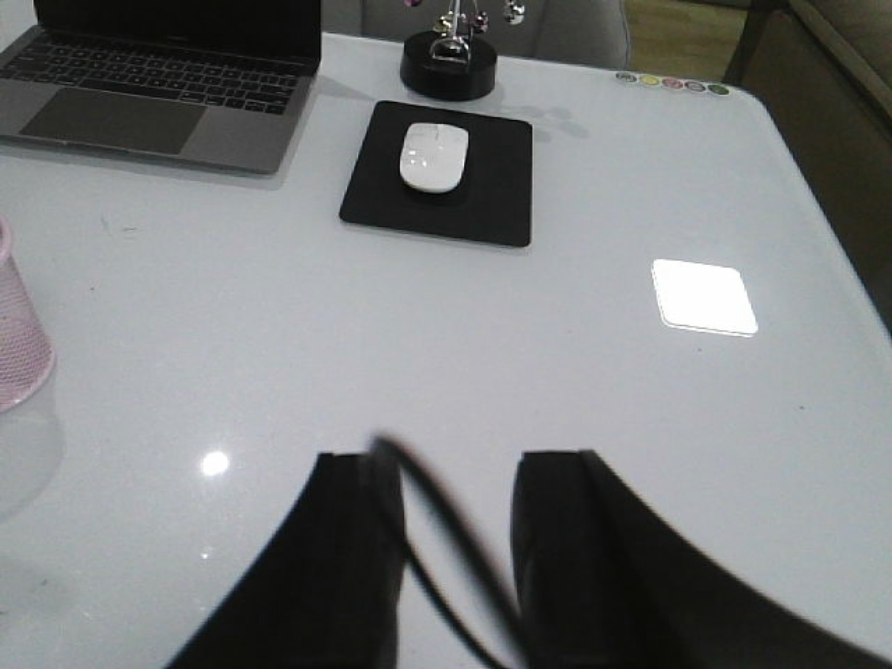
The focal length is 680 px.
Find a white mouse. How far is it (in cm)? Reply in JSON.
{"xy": [435, 147], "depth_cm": 62.5}
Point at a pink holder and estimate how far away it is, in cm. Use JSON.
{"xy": [25, 351], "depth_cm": 41.1}
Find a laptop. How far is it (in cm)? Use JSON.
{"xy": [200, 82], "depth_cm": 68.2}
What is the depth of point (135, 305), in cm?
48.3
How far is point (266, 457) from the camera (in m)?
0.411
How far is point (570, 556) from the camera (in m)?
0.088
